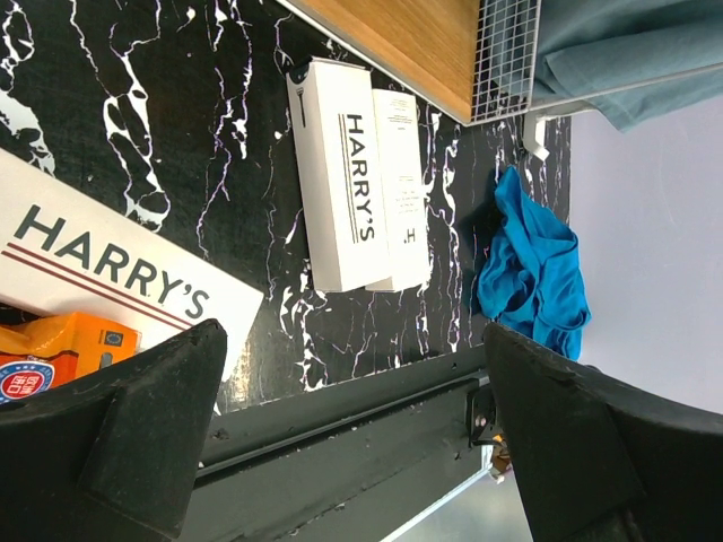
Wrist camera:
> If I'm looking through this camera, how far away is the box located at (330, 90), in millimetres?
About 312 mm.
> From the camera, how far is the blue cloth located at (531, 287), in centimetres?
About 55.7 cm.
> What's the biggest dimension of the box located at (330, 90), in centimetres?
About 16.6 cm.
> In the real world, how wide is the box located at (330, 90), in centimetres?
About 6.3 cm.
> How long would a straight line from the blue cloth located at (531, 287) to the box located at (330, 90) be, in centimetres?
About 37.1 cm.
